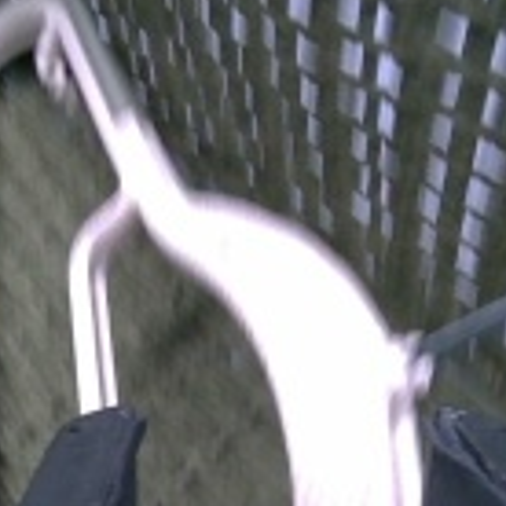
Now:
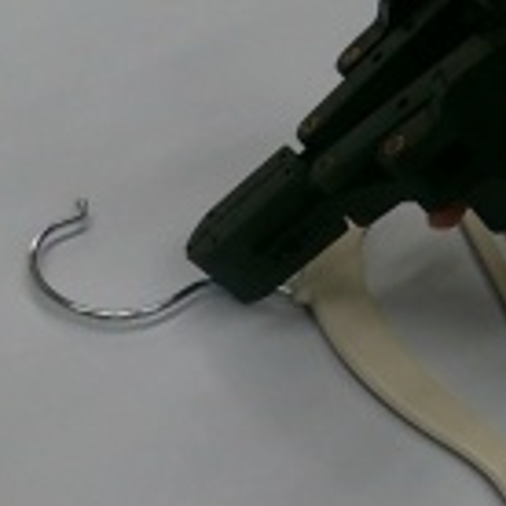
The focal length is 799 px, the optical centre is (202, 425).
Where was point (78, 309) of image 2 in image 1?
out of view
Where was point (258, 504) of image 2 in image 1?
out of view
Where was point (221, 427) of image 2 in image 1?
out of view
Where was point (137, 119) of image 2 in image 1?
out of view
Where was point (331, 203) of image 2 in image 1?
out of view
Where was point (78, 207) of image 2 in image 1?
out of view
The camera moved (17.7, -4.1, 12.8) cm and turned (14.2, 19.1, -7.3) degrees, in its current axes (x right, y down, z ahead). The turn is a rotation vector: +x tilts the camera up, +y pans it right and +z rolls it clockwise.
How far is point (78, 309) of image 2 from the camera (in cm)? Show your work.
In image 1: out of view, so can't triangulate
Depth by eye ≈ 22.0 cm
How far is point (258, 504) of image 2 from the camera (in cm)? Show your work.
In image 1: out of view, so can't triangulate
Depth by eye ≈ 18.7 cm
